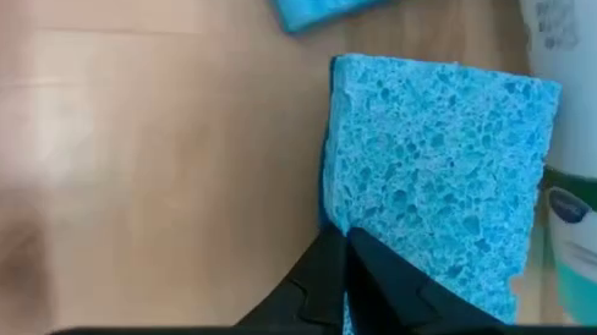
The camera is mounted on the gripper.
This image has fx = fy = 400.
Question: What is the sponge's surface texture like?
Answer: porous, with many small holes

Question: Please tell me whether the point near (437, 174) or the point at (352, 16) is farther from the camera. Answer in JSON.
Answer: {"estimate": "point at (352, 16)"}

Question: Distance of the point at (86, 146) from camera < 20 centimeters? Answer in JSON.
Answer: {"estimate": true}

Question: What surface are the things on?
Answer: a light brown wooden surface

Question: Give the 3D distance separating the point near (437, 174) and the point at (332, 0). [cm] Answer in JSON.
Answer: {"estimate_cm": 5.5}

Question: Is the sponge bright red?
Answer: No, the sponge is light blue.

